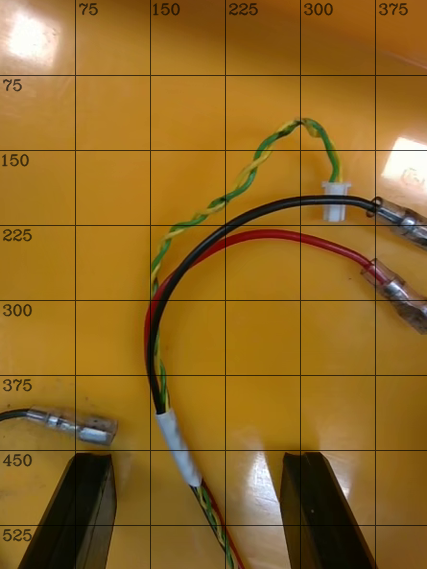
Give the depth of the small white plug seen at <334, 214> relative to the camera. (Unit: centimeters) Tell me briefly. Close to 8.1 centimeters.
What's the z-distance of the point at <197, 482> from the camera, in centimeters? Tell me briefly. Somewhere near 9.9 centimeters.
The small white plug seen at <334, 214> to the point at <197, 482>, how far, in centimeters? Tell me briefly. Roughly 7.6 centimeters in a straight line.
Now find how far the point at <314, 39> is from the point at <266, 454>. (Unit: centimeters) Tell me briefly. Roughly 9.8 centimeters.
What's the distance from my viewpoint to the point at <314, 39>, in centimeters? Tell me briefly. That's 7.5 centimeters.
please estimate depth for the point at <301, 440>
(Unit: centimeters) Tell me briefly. Roughly 10.1 centimeters from the viewpoint.
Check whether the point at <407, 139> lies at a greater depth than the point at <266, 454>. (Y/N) N.
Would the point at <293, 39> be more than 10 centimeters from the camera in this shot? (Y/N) N.
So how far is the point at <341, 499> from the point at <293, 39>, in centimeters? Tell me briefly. I'd say 9.8 centimeters.
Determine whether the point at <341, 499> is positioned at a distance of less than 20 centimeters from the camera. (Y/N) Y.
